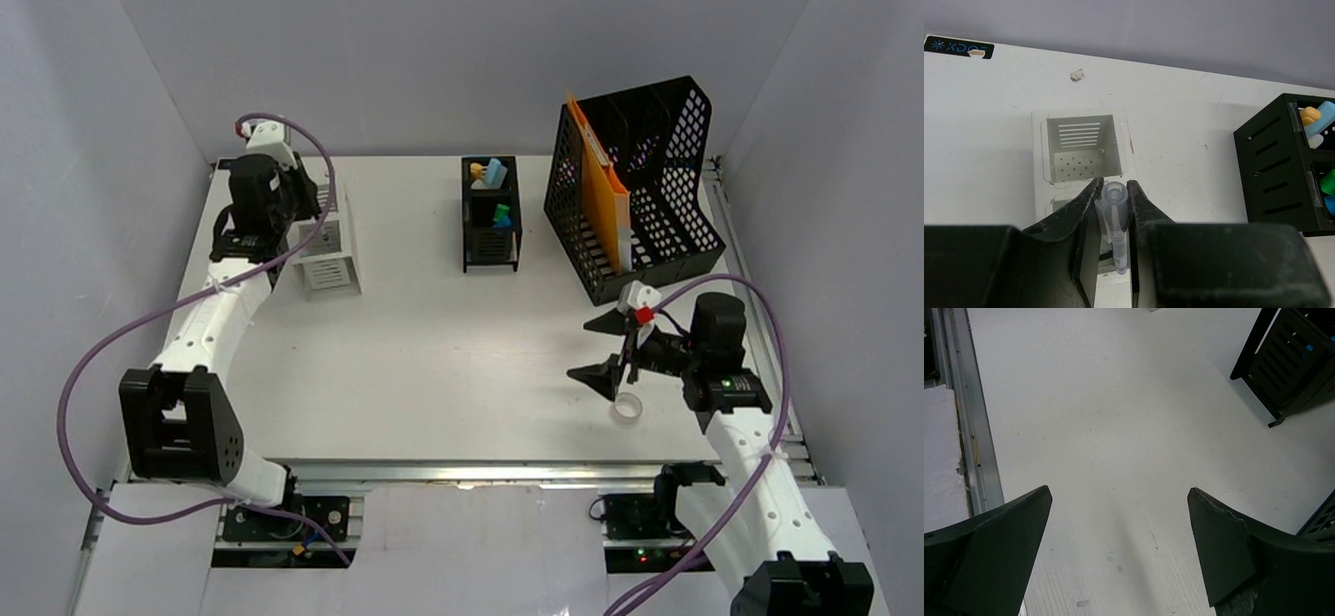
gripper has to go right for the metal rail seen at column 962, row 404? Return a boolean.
False
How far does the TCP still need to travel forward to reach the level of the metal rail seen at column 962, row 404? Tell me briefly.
Around 0.233 m to go.
